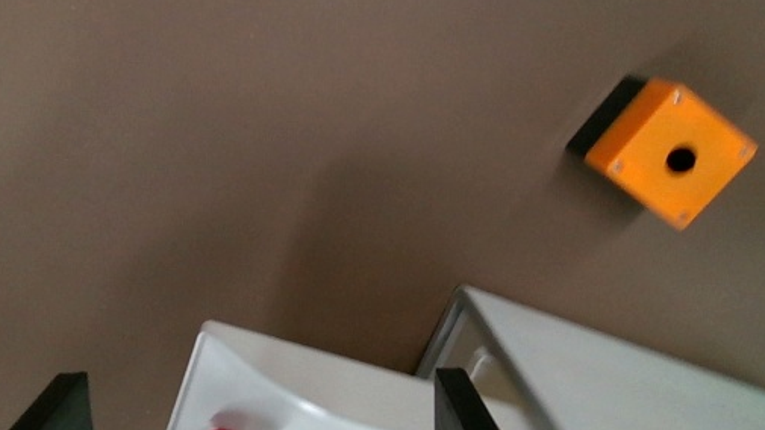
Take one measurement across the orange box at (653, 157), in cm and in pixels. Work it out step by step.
Physical size: about 7.6 cm
Opposite edges: (627, 190), (701, 100)
Apparent size = sqrt((701 - 627)^2 + (190 - 100)^2) = 117 px
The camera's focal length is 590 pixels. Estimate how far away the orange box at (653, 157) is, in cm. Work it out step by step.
Distance from the camera = focal length * physical size / apparent size = 590 * 7.6 / 117 = 38.3 cm
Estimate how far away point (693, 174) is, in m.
0.404
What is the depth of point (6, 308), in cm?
49.0
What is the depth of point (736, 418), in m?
0.435
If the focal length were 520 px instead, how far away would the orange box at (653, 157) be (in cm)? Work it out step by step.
Distance from the camera = focal length * physical size / apparent size = 520 * 7.6 / 117 = 33.8 cm
